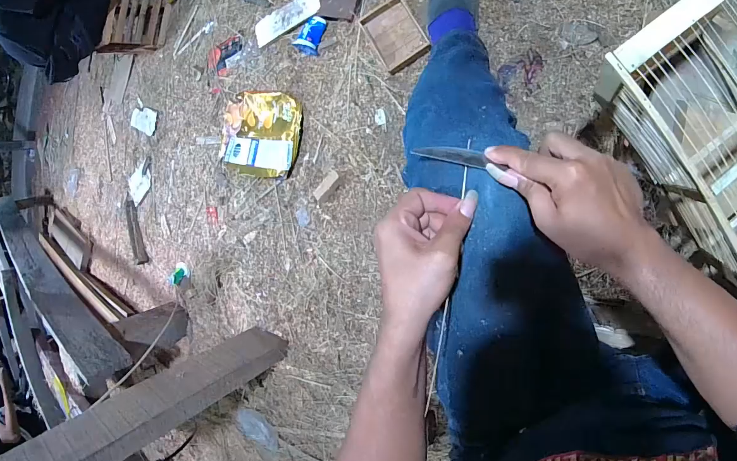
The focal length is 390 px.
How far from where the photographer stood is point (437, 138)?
0.352 metres

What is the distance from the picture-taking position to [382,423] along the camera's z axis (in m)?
0.348

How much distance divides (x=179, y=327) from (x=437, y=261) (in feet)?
3.865

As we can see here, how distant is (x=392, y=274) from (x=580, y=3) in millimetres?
719

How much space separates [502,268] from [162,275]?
4.394ft

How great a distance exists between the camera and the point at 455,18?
700 millimetres

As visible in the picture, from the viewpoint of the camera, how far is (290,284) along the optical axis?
3.357 ft

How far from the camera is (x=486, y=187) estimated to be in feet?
1.103

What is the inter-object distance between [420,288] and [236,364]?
2.406 ft

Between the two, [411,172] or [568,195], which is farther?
[411,172]

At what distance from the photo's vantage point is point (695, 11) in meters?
0.226

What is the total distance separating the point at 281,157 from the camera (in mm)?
975

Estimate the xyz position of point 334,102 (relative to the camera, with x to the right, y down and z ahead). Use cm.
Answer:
(-9.4, -30.7, 92.0)

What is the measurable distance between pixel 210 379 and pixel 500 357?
711mm

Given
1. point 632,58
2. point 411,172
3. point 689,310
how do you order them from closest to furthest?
point 689,310 → point 632,58 → point 411,172

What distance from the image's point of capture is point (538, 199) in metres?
0.300

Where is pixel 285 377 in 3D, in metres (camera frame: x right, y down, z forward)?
(-0.253, 0.405, 1.040)

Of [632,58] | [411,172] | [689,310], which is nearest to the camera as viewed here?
[689,310]

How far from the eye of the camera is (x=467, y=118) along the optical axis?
35.0cm

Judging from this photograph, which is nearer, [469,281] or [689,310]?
[689,310]

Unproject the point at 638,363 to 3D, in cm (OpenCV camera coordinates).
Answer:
(34.0, 17.8, 39.5)

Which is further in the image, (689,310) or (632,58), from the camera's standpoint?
(632,58)

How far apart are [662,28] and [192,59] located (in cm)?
134.0
